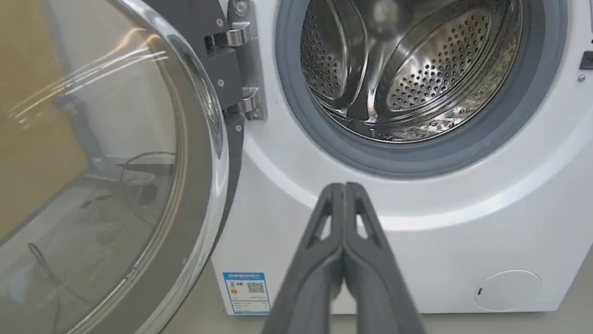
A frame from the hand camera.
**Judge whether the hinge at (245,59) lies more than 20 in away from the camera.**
No.

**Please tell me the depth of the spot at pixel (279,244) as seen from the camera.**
I'd estimate 54.4 cm.

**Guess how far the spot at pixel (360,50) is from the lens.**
Estimated at 75.8 cm.

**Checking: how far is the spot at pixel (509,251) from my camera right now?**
The depth is 50.1 cm.

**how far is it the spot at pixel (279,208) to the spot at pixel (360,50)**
Straight line: 43.5 cm.

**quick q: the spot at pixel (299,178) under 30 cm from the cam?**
No.

